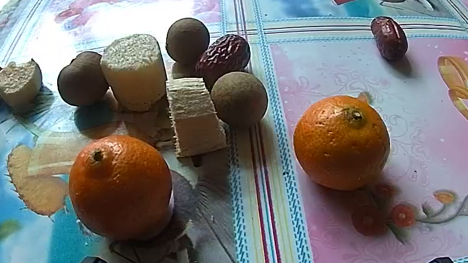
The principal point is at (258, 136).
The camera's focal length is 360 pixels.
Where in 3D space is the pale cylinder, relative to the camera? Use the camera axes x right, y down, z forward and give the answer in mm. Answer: (-51, -36, 137)
